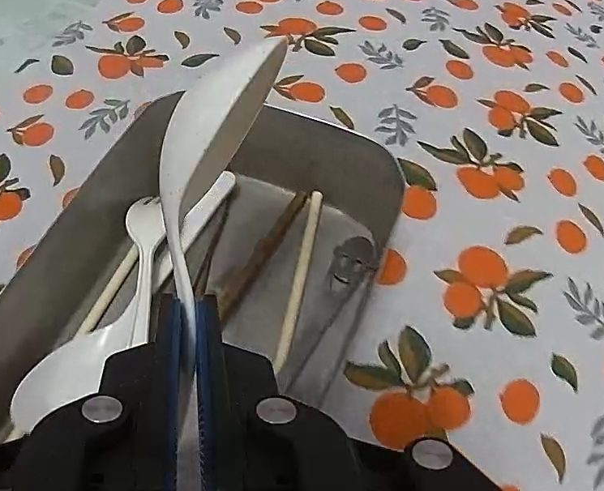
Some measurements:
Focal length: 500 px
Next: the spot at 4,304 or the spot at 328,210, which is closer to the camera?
the spot at 4,304
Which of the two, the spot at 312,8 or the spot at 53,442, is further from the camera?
the spot at 312,8
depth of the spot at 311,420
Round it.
about 8 cm
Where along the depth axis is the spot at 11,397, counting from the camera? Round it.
about 18 cm
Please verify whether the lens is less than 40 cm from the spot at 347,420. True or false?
true
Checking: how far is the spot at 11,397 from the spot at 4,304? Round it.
about 5 cm
